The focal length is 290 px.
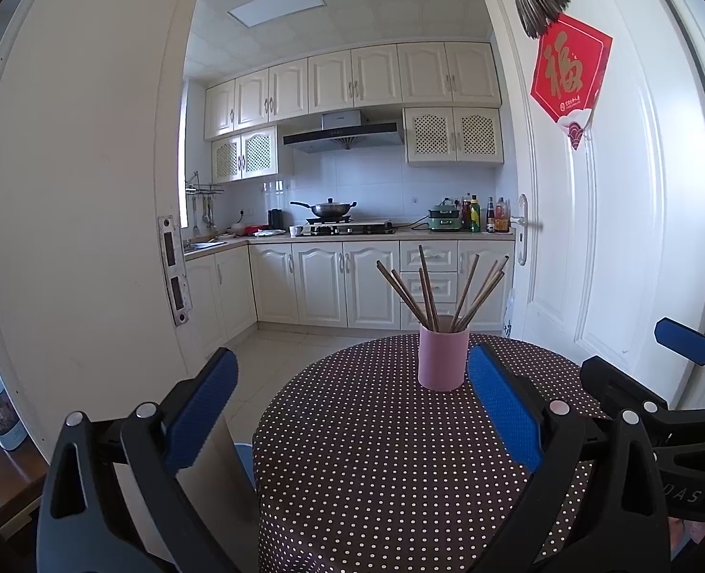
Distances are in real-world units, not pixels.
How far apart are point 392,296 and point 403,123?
1.260 metres

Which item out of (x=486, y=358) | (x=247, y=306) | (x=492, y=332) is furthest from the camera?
(x=247, y=306)

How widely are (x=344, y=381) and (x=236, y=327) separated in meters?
1.791

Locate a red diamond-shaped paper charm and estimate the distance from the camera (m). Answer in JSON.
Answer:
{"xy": [571, 79], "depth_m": 0.413}

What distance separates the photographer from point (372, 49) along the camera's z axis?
1.668 meters

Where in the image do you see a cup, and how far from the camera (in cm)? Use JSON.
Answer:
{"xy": [443, 359], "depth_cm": 41.8}

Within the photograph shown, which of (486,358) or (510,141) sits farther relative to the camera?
(510,141)

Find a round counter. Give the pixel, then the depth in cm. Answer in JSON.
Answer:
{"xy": [375, 472], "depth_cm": 28.9}

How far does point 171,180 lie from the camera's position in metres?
0.295

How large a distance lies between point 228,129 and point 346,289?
1708mm

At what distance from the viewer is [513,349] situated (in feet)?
1.734

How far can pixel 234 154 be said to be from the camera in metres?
2.270

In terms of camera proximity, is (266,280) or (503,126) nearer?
(503,126)

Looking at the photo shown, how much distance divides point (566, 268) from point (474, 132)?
159.9 cm

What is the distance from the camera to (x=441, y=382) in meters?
0.431

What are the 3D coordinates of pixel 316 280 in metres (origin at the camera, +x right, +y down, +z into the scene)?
(-0.263, -0.046, 2.126)

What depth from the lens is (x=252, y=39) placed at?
144.3cm

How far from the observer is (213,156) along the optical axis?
7.600 ft

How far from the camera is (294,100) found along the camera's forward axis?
192.1 cm

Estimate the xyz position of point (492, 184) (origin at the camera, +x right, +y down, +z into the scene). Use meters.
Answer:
(1.114, -0.792, 2.042)

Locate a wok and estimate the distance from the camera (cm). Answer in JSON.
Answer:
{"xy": [330, 208], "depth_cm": 218.9}

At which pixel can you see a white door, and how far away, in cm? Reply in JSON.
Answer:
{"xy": [603, 239], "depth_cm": 46.2}
